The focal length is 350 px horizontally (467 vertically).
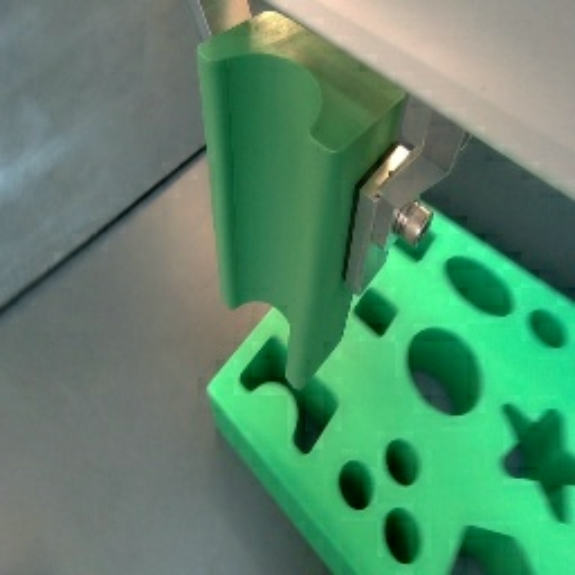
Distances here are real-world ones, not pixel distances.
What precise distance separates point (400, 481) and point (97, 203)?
1.153 ft

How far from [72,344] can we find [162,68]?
26.4 cm

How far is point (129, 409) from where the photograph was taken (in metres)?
0.284

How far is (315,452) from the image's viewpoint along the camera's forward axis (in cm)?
22.1

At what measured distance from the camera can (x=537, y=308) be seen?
0.273m

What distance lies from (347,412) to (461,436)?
0.075m

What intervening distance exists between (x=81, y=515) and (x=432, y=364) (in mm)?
278

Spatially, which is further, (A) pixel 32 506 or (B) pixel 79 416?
(B) pixel 79 416

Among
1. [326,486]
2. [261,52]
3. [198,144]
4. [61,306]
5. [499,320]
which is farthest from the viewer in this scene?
[198,144]

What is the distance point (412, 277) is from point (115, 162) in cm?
32.1

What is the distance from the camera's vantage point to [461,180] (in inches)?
14.16

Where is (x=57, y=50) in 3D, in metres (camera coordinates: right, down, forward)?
(-0.228, -0.181, 0.353)

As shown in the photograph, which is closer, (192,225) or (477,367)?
(477,367)

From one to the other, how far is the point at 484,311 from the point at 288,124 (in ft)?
0.834

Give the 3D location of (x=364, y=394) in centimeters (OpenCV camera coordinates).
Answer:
(5.7, 5.5, 24.0)

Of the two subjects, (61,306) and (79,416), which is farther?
(61,306)

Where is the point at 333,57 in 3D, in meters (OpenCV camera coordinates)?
(0.017, -0.057, 0.115)

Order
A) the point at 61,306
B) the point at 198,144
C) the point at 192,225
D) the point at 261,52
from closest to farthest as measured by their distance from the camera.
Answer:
the point at 261,52 → the point at 61,306 → the point at 192,225 → the point at 198,144

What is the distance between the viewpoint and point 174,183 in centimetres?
41.7

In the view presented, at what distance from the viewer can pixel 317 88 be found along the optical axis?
108mm

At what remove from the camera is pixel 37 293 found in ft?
1.105

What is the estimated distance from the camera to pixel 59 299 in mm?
334

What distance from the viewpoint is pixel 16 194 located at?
33.0cm
